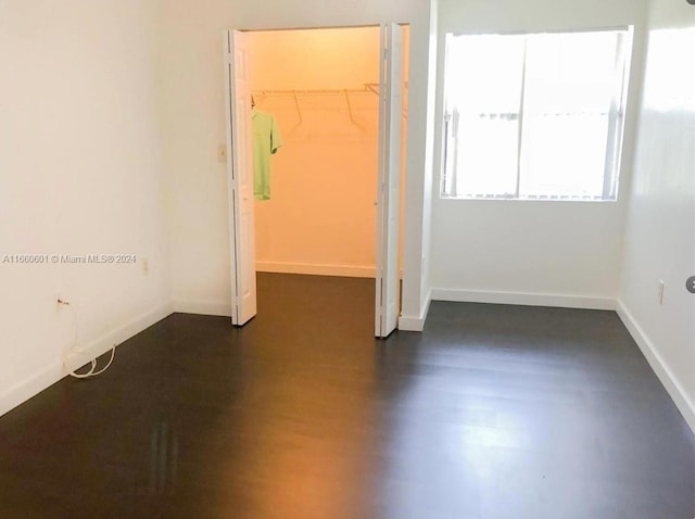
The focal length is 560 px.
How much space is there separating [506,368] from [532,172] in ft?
6.72

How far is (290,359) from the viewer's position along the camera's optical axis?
361cm

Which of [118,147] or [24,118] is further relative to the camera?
[118,147]

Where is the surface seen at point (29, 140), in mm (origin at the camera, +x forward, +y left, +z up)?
(2916, 1663, 622)

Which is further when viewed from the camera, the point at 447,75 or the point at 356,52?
the point at 356,52

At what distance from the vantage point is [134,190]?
12.9ft

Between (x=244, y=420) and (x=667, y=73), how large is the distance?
3.35 m

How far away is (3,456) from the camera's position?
7.99 ft

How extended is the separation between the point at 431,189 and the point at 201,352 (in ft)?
7.65

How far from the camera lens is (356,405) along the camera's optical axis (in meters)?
2.97

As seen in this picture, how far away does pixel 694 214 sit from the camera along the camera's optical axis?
115 inches

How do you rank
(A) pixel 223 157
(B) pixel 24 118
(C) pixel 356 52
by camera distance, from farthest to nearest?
(C) pixel 356 52
(A) pixel 223 157
(B) pixel 24 118

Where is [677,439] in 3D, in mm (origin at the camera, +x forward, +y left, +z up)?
(2643, -1564, -853)

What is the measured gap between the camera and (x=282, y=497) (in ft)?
7.14

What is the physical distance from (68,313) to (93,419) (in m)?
0.81

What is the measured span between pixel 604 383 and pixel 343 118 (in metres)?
3.68

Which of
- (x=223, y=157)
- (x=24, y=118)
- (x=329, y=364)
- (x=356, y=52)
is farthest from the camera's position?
(x=356, y=52)

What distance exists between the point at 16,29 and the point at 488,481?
3.08 m

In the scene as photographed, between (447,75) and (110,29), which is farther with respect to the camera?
(447,75)

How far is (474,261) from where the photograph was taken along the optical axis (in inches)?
196

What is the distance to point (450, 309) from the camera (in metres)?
4.76

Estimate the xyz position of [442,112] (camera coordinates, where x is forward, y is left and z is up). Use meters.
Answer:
(4.76, -0.81, 1.26)

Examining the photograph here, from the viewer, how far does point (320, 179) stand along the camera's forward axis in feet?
19.6
